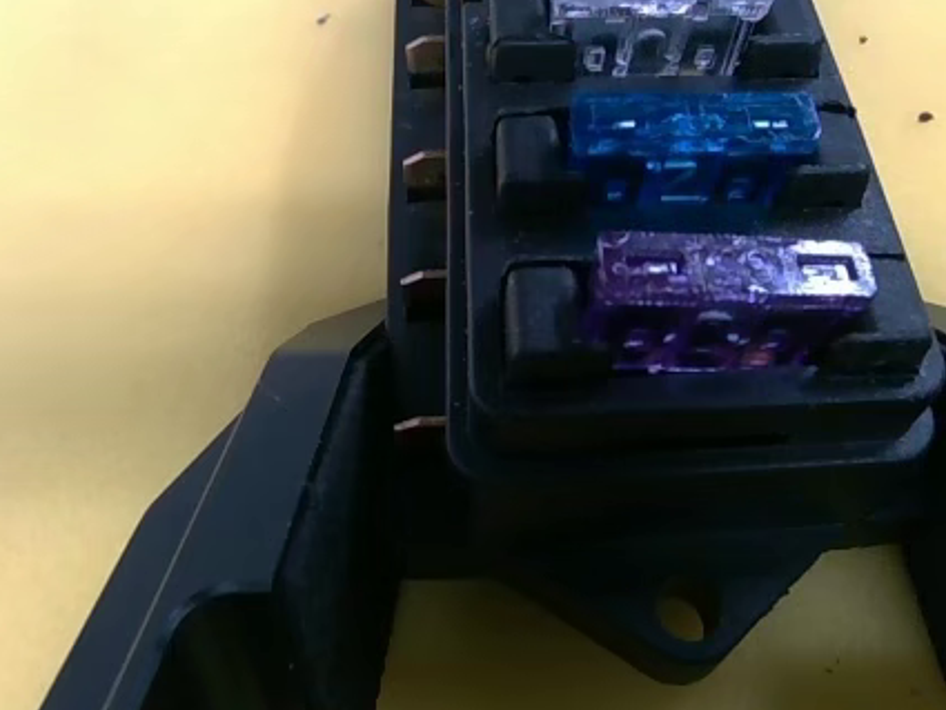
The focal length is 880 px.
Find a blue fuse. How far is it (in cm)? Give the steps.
Position in the image: (646, 148)
Edge pixels: (570, 148), (815, 148)
Size in pixels = 815 - 570 = 245 px
Real size ~ 2.1 cm
Depth = focal length * real size / size in pixels = 880 * 2.1 / 245 = 7.5 cm
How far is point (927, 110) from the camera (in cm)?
12.7
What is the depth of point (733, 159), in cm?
7.4
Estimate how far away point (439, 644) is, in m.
0.08
